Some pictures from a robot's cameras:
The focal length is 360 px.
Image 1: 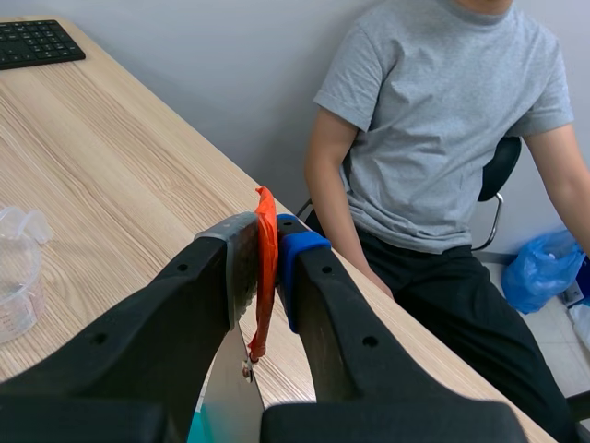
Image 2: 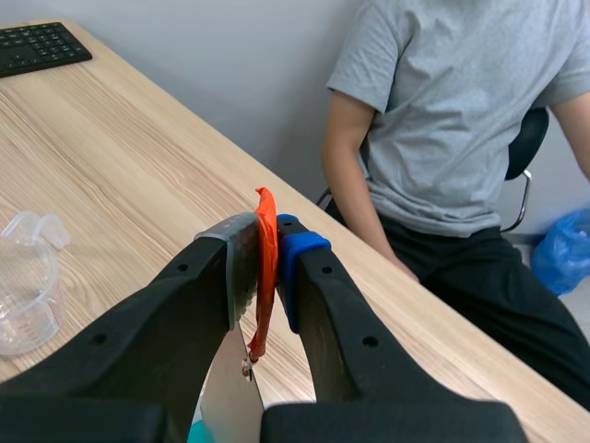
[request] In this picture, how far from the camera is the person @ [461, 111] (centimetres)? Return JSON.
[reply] {"result_cm": 68.4}
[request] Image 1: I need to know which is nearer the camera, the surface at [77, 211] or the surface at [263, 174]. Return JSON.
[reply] {"result": "surface at [77, 211]"}
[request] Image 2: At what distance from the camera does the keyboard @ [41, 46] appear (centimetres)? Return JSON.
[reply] {"result_cm": 62.9}
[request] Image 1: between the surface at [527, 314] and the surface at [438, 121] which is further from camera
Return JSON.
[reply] {"result": "surface at [527, 314]"}
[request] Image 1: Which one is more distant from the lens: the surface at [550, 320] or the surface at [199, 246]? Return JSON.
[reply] {"result": "surface at [550, 320]"}
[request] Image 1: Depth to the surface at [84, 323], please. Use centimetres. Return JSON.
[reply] {"result_cm": 38.8}
